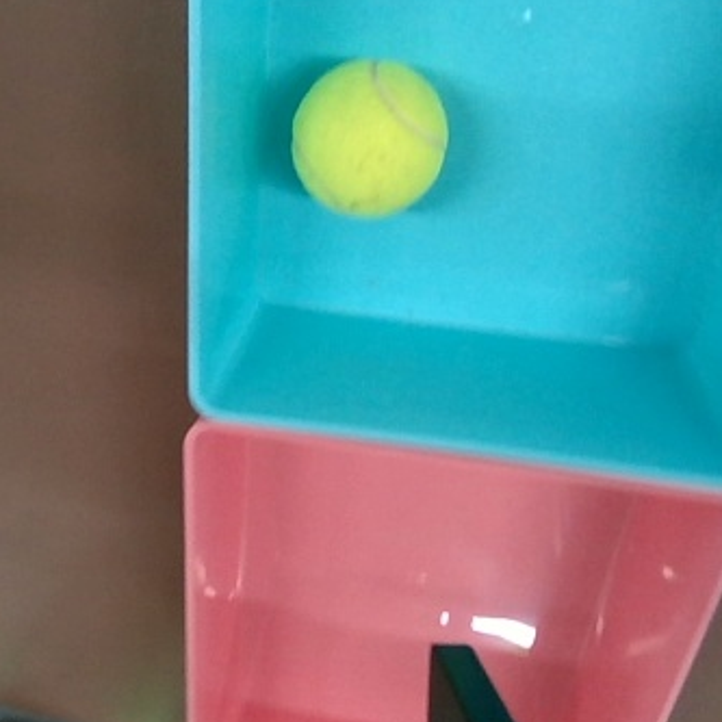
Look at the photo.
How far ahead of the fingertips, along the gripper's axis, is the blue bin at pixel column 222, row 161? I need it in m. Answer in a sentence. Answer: The fingertips would come level with the blue bin at pixel column 222, row 161 after a forward move of 0.19 meters.
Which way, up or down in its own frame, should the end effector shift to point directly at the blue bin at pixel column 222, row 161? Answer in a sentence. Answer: In the gripper frame, pointing straight at the blue bin at pixel column 222, row 161 requires the gripper to move up.
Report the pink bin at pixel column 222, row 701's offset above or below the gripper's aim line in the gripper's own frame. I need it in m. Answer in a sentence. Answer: The up/down move of the end effector in its own frame that lines it up with the pink bin at pixel column 222, row 701 is 0.20 meters down.
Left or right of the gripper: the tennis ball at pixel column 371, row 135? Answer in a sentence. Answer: To reach the tennis ball at pixel column 371, row 135, the hand has to go right.
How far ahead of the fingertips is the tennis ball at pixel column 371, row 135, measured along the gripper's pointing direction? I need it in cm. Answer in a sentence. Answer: Moving straight along its axis, the tool tip reaches the level of the tennis ball at pixel column 371, row 135 after 18 centimeters.
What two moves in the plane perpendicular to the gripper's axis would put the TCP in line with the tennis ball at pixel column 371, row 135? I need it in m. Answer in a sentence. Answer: In the gripper frame, pointing the fingers straight at the tennis ball at pixel column 371, row 135 calls for a shift of 0.06 meters to the right and 0.13 meters up.
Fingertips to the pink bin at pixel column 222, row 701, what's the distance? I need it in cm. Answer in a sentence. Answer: The distance from the fingertips to the pink bin at pixel column 222, row 701 is 41 centimeters.
